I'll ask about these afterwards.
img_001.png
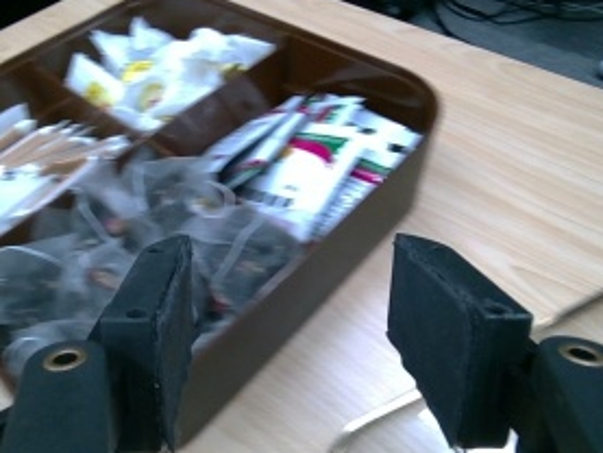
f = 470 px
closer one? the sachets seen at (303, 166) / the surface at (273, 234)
the surface at (273, 234)
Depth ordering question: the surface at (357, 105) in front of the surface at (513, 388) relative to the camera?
no
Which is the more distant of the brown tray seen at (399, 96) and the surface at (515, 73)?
the surface at (515, 73)
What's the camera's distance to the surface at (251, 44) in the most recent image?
approximately 33.2 centimeters
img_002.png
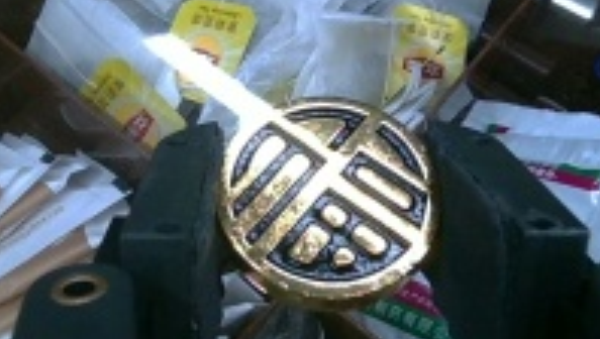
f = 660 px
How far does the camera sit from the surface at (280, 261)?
approximately 8.9 centimeters
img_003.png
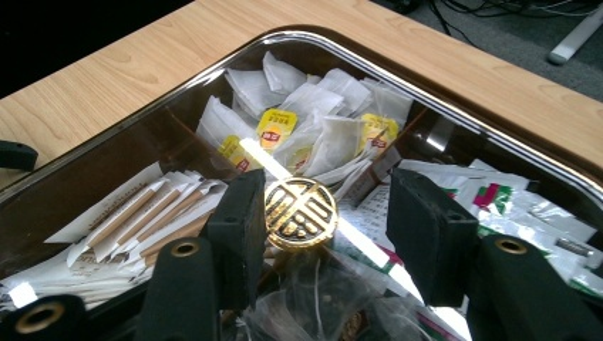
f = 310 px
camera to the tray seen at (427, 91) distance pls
approximately 20.3 centimeters
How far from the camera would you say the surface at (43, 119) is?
approximately 26.8 centimeters
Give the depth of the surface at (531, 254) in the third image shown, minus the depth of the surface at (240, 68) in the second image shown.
-11.1 centimeters
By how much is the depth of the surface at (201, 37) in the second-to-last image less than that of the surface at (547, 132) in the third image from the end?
15.1 centimeters
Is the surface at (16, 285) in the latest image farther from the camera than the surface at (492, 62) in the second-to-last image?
no
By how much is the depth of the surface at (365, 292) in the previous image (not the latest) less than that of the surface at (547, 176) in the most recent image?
8.8 centimeters
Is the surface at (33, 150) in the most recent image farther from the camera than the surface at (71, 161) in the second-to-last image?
yes
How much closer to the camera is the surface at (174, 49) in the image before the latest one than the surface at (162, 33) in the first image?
16.9 centimeters
